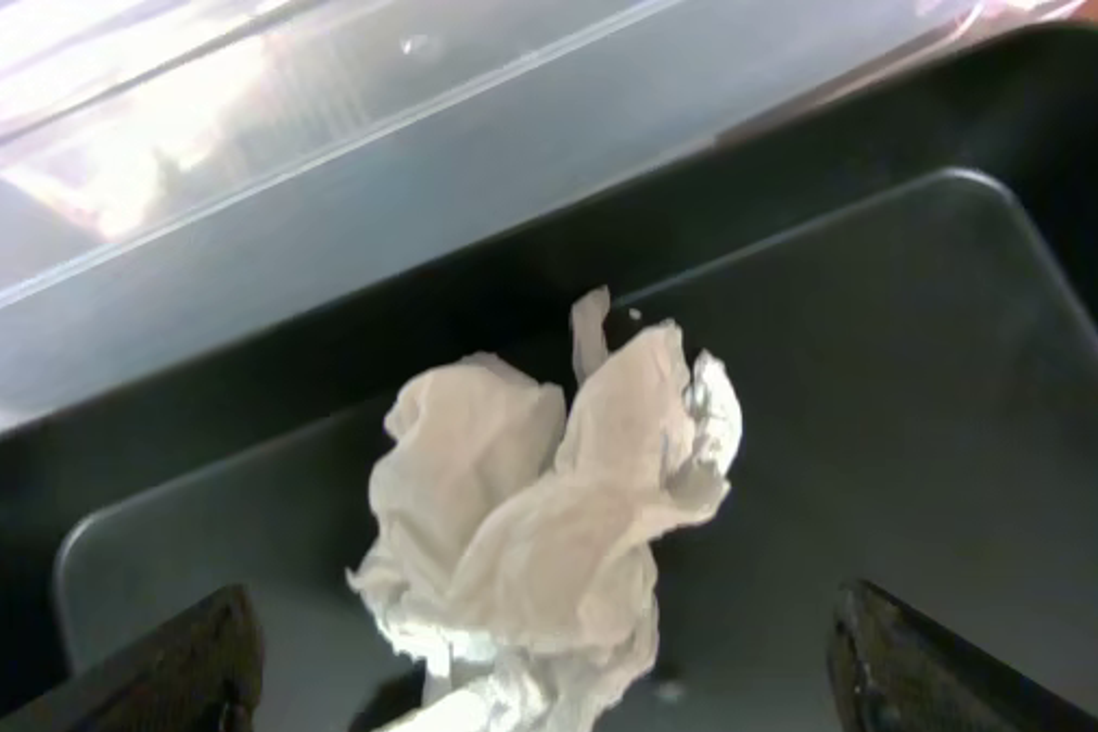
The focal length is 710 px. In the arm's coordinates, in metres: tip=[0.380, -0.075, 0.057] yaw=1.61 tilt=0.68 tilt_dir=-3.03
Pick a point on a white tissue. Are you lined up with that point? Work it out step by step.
White tissue: at (502, 583)
Spot straight below the gripper: (541, 627)
Error right in the picture ~ -0.007 m
Error up in the picture ~ 0.008 m
Picture right, in the arm's axes = (cos(yaw), sin(yaw)) = (cos(1.61), sin(1.61)) = (-0.039, 0.999)
Picture up, in the arm's axes = (-sin(yaw), cos(yaw)) = (-0.999, -0.039)
Move = error right * picture right + error up * picture up = -0.007 * (-0.039, 0.999) + 0.008 * (-0.999, -0.039) = (-0.008, -0.007) m
New position = tip + move = (0.380, -0.075) + (-0.008, -0.007) = (0.372, -0.082) m
Distance to move = sqrt((-0.008)**2 + (-0.007)**2) = 0.011 m
Lined up (within 0.02 m)? 0.011 < 0.02, so yes
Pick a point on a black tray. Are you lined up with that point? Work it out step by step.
Black tray: at (945, 250)
Spot straight below the gripper: (541, 627)
Error right in the picture ~ 0.095 m
Error up in the picture ~ 0.085 m
Picture right, in the arm's axes = (cos(yaw), sin(yaw)) = (cos(1.61), sin(1.61)) = (-0.039, 0.999)
Picture up, in the arm's axes = (-sin(yaw), cos(yaw)) = (-0.999, -0.039)
Move = error right * picture right + error up * picture up = 0.095 * (-0.039, 0.999) + 0.085 * (-0.999, -0.039) = (-0.089, 0.092) m
New position = tip + move = (0.380, -0.075) + (-0.089, 0.092) = (0.291, 0.017) m
Distance to move = sqrt((-0.089)**2 + 0.092**2) = 0.128 m
Lined up (within 0.02 m)? 0.128 >= 0.02, so no
